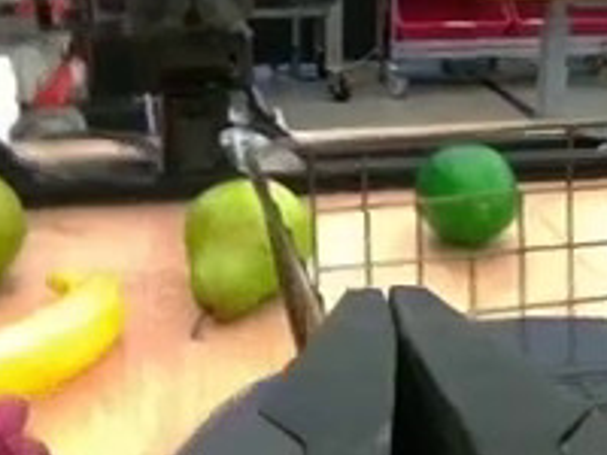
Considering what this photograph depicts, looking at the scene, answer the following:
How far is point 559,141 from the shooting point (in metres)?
0.834

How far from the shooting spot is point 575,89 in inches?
170.31

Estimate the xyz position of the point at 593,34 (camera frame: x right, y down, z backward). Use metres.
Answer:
(1.361, -0.910, -4.582)

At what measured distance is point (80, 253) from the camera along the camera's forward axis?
66.4cm

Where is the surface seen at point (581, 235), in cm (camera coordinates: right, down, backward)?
(19.0, 0.4, -68.0)

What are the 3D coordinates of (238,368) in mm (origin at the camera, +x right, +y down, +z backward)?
(-34, 72, -513)

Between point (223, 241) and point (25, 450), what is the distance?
216 mm

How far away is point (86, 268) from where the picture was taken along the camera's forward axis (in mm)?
641

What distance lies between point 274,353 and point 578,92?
3.981 metres

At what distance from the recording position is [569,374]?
1.624 feet

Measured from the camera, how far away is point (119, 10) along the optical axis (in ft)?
1.911

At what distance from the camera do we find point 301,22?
4560mm

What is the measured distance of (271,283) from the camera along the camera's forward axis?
57.0cm

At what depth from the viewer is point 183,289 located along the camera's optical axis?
60.8cm
